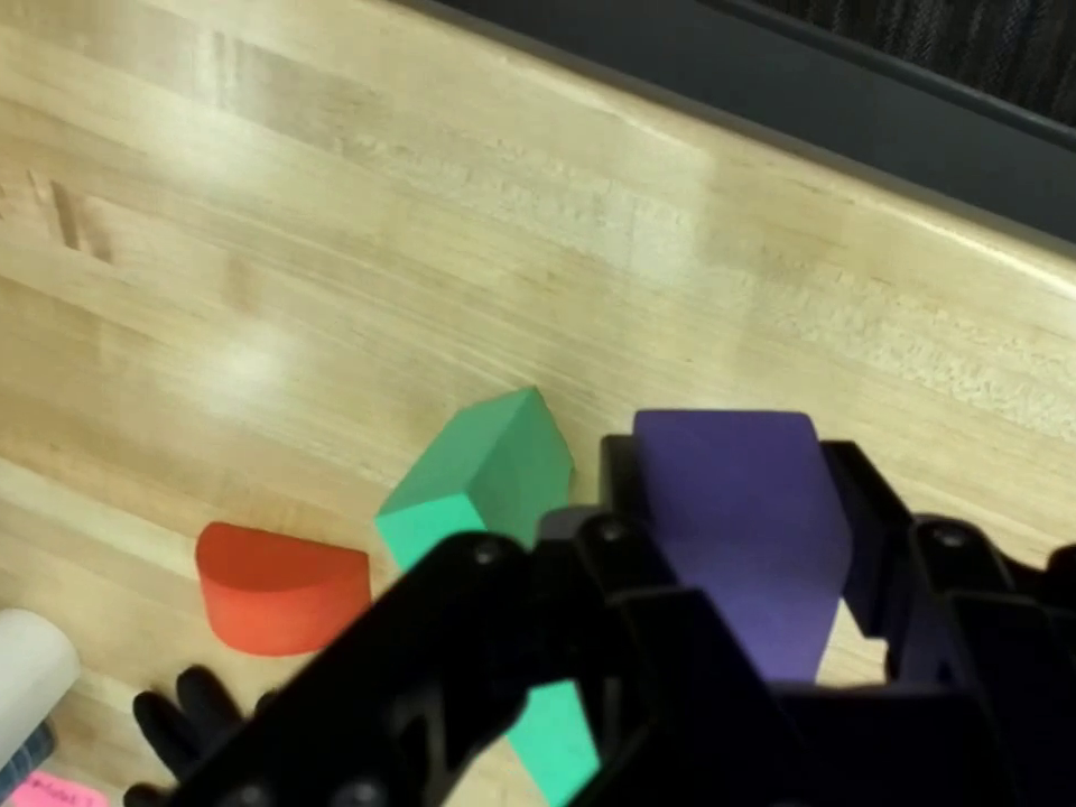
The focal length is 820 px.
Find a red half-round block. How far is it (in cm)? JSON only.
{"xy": [285, 584], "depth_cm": 35.4}
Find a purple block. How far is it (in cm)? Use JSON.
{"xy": [748, 517], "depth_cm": 14.6}
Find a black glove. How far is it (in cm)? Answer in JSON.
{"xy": [185, 730], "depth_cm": 45.8}
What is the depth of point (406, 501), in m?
0.261
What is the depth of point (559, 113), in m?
0.266
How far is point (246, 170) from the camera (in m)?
0.302
